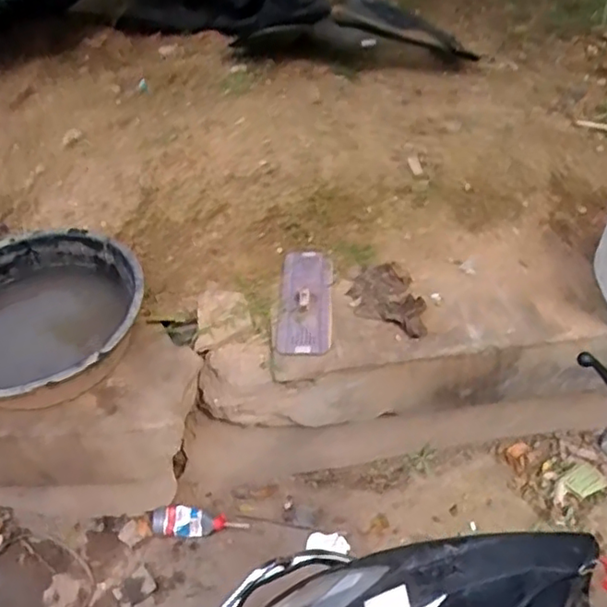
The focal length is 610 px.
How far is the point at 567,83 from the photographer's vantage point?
6.027ft

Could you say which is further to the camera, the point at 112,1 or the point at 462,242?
the point at 112,1

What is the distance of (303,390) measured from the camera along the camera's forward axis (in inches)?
52.28

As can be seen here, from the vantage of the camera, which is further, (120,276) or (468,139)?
(468,139)

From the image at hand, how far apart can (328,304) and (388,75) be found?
874 mm

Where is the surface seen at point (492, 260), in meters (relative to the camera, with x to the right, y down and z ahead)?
(0.473, -0.108, 1.520)

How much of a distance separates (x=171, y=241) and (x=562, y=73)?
51.61 inches

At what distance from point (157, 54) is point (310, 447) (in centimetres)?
135.8

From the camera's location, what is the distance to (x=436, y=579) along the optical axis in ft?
2.08

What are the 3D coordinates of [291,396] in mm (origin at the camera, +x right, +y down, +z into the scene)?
(-27, 204, 1335)

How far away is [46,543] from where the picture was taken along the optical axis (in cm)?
149.4

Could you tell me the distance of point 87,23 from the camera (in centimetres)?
188.7

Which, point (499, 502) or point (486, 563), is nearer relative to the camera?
point (486, 563)

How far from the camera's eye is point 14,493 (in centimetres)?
154.8

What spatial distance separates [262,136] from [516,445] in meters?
1.08

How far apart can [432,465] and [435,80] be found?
44.86 inches

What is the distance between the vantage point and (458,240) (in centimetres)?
156.0

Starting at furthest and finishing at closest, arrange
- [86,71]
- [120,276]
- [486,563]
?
1. [86,71]
2. [120,276]
3. [486,563]

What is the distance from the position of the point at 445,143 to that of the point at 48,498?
136.9cm

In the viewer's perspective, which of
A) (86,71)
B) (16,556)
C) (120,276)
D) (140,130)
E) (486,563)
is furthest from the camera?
(86,71)

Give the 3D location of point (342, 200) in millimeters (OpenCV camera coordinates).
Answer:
(103, -269, 1587)

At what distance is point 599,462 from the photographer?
1.58 m

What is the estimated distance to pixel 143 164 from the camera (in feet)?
5.08
